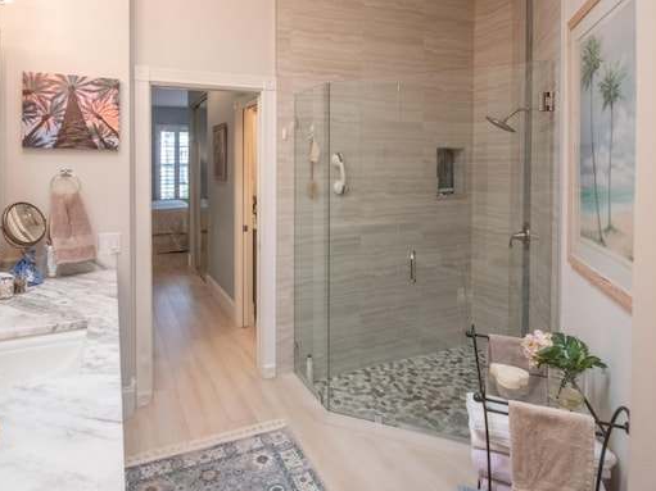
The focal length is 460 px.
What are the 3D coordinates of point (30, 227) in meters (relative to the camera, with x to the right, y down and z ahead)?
(-1.55, -0.09, 2.32)

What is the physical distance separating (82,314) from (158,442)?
0.99 metres

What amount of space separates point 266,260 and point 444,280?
4.38 ft

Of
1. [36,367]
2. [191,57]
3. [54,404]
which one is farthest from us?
[191,57]

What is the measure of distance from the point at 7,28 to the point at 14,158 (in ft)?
2.11

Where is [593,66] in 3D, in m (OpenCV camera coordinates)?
(0.95, -0.64, 1.73)

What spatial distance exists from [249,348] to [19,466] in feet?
10.1

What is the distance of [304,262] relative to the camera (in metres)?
3.30

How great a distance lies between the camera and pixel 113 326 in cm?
170

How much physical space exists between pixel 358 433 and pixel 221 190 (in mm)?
3301

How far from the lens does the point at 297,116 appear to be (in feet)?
10.5

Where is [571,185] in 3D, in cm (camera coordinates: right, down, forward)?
(99, -24, 196)

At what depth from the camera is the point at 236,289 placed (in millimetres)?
4433

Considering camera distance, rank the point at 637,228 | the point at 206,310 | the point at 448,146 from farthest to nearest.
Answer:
the point at 206,310, the point at 448,146, the point at 637,228

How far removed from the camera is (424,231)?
135 inches

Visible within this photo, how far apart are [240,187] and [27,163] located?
6.81 ft

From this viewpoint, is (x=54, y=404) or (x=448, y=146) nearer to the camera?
(x=54, y=404)

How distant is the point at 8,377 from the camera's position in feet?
4.78

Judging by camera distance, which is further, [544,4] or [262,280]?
[262,280]

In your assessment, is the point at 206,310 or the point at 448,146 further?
the point at 206,310

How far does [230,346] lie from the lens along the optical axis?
388 cm

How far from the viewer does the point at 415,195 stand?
339 centimetres

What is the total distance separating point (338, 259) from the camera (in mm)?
3244
